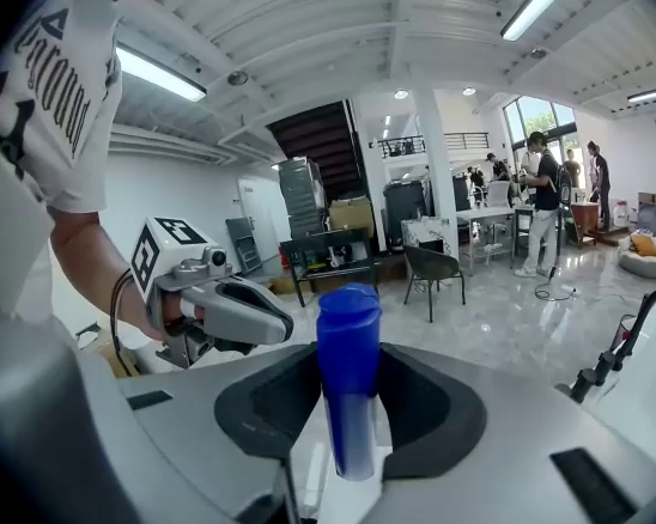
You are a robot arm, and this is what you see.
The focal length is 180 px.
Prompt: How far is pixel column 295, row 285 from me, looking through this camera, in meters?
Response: 2.21

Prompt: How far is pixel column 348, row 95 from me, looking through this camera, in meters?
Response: 1.89

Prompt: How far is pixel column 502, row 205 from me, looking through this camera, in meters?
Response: 2.15

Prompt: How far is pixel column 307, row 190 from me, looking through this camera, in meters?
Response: 2.56

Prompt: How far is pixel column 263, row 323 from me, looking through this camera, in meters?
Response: 0.16

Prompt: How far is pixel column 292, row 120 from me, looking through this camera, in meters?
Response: 2.44

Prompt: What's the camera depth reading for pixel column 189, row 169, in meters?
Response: 2.51

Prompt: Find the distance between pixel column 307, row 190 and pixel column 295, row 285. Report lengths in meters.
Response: 1.38

